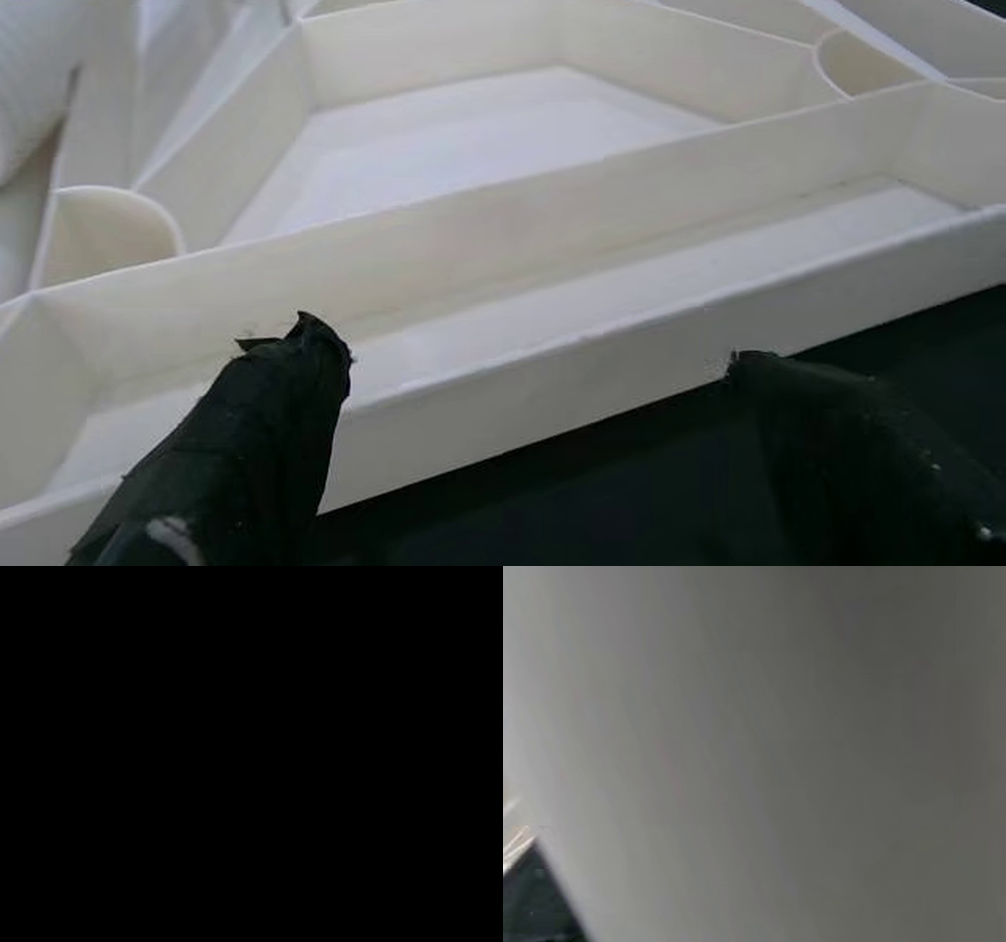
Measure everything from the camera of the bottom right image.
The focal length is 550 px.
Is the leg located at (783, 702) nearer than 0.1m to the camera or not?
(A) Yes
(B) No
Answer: A
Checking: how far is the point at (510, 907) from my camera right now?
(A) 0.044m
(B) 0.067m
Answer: B
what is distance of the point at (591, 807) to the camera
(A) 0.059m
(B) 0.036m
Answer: A
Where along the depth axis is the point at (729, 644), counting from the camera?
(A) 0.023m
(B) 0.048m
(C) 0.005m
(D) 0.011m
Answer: B
